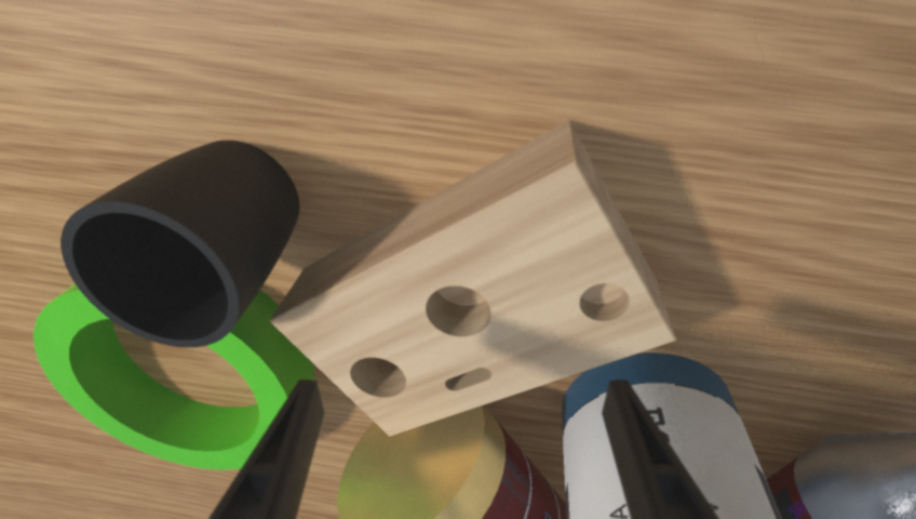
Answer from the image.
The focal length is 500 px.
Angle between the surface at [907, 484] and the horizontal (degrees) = 72°
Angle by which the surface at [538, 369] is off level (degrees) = 0°
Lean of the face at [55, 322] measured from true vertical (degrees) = 90°
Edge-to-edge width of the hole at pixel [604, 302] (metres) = 0.013 m
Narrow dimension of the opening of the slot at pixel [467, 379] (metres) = 0.006 m
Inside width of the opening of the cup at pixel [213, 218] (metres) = 0.040 m
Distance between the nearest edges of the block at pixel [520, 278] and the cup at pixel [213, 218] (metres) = 0.010 m
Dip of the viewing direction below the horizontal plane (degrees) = 55°
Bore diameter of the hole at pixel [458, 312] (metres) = 0.019 m
